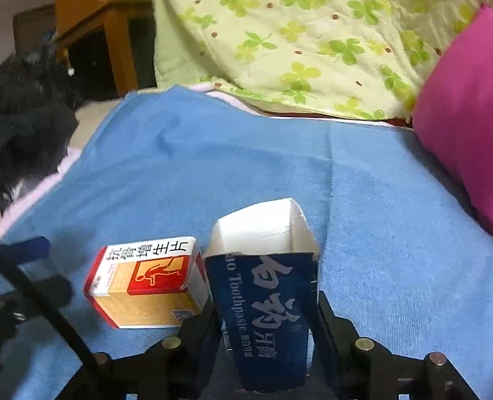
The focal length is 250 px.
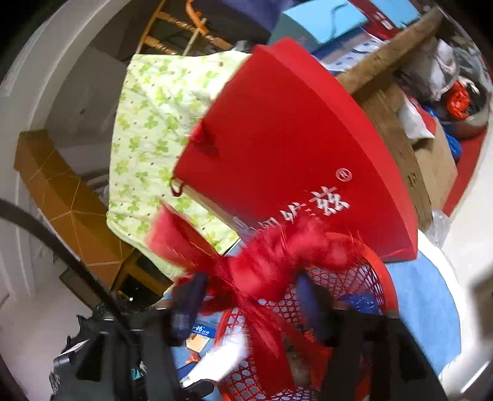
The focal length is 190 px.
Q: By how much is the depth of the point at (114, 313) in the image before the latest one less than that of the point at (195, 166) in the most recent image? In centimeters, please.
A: 5.4 cm.
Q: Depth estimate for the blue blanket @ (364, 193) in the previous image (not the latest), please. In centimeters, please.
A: About 24.7 cm.
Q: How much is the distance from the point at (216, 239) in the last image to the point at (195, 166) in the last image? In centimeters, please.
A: About 85.5 cm.
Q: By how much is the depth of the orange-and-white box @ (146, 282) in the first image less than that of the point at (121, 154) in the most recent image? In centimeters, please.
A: 92.4 cm.
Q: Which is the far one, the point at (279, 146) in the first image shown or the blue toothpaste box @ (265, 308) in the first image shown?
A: The point at (279, 146) in the first image shown.
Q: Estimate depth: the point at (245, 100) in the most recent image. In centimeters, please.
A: About 12.8 cm.
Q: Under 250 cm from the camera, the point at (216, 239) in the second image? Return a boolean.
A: True
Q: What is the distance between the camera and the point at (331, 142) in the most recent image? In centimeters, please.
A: About 13.2 cm.
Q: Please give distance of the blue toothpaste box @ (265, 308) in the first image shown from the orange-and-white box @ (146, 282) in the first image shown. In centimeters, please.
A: About 8.5 cm.
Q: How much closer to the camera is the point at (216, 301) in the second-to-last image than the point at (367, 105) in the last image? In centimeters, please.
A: 18.5 cm.
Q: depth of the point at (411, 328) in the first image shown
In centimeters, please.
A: About 12.5 cm.
